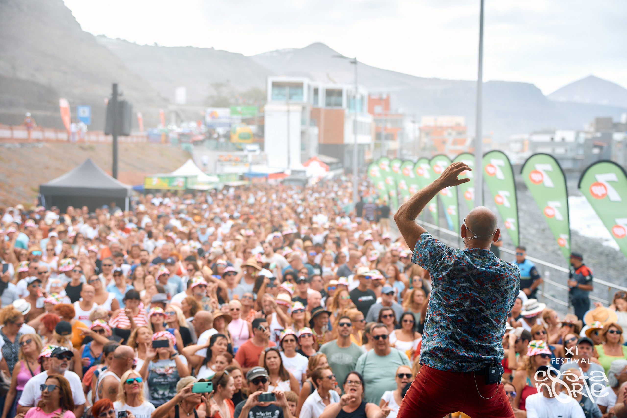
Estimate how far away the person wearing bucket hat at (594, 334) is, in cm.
573.4
